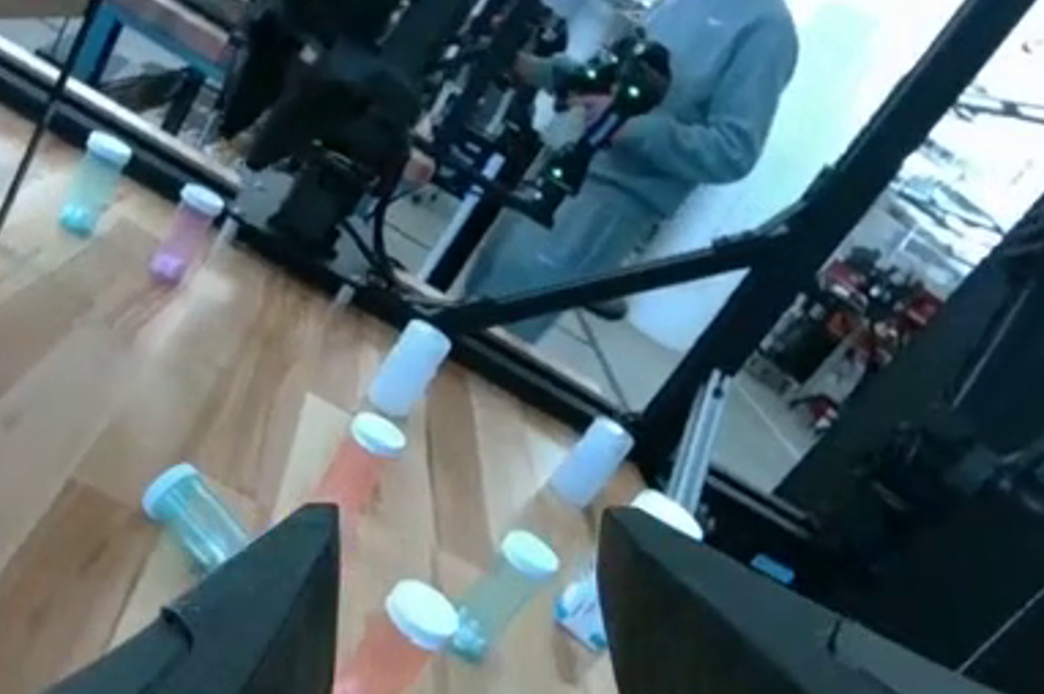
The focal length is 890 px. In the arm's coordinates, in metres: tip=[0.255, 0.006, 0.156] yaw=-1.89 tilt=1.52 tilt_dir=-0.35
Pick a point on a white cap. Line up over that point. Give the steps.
White cap: at (419, 610)
Spot straight below the gripper: below the image
Gap right in the image ≈ 0.062 m
Gap up in the image ≈ 0.165 m
Image right, in the arm's axes = (cos(yaw), sin(yaw)) = (cos(-1.89), sin(-1.89)) = (-0.314, -0.949)
Image up, in the arm's axes = (-sin(yaw), cos(yaw)) = (0.949, -0.314)
Move = gap right × image right + gap up × image up = 0.062 × (-0.314, -0.949) + 0.165 × (0.949, -0.314) = (0.137, -0.111) m
Target = tip + move = (0.255, 0.006) + (0.137, -0.111) = (0.392, -0.105) m
Length of the move = √(0.137² + (-0.111)²) = 0.176 m
Lined up before moving (within 0.02 m)? 0.176 ≥ 0.02, so no
